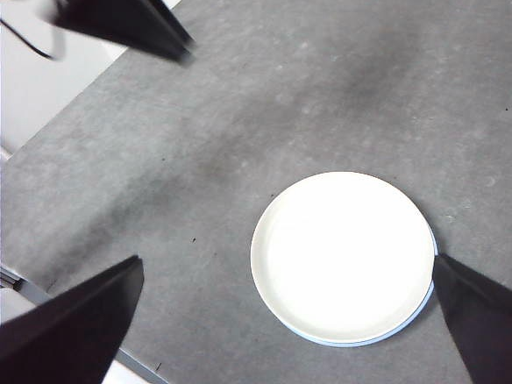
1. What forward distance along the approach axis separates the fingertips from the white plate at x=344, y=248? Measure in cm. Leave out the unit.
29.9
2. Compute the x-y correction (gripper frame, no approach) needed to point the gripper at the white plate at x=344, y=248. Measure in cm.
6.7 to the right, 18.1 down
